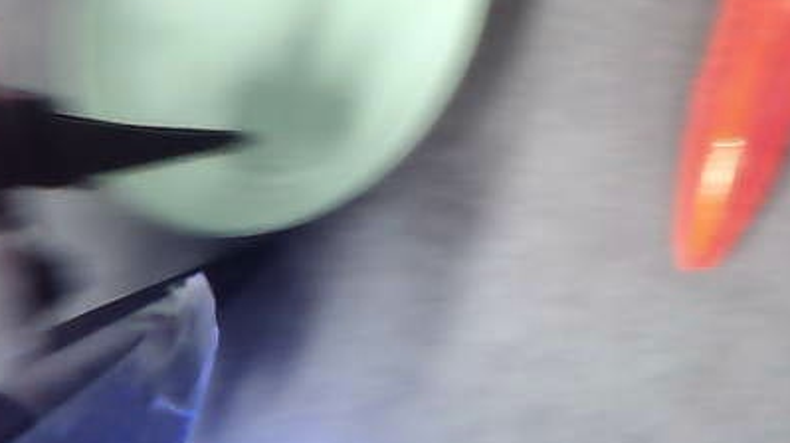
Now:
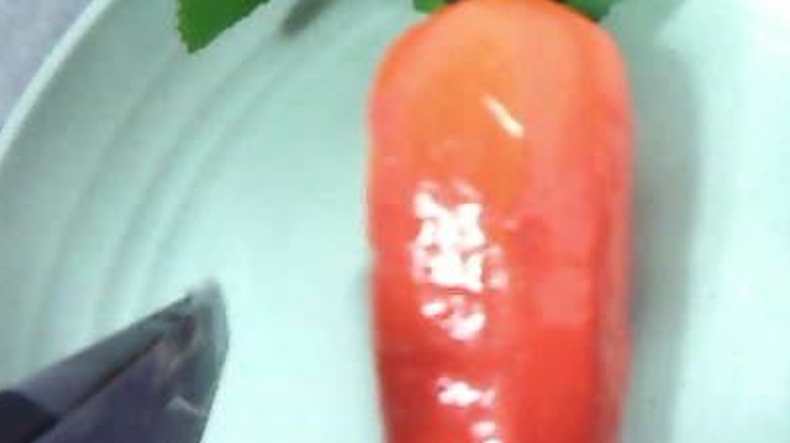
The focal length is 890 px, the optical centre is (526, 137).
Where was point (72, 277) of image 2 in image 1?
[114, 38]
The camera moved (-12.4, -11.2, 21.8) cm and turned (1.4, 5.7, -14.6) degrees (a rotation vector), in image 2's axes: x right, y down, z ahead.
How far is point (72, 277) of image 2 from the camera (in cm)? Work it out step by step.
Same point in image 1: (114, 38)
Lens distortion: small
Corrected for the turn = (114, 38) rotated by (-1.4, -5.7, 14.6) degrees = (42, -62)
Parallax in y = -62 − 277 = -339 px
Pixels from centre = -62 − 137 = -199 px
Depth = (focal length × move down − pixels from centre × move ahead) ÷ parallax = (890 × (-11.2) − (-199) × 21.8) ÷ (-339) = (-9968 − (-4338.2)) ÷ (-339) = -5629.8 ÷ (-339) = 16.6 cm
